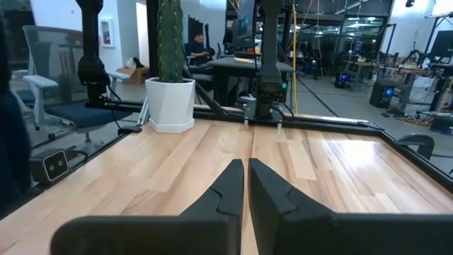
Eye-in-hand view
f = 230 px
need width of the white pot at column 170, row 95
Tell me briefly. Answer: Approximately 123 mm.
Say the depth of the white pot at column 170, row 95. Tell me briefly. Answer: About 600 mm.
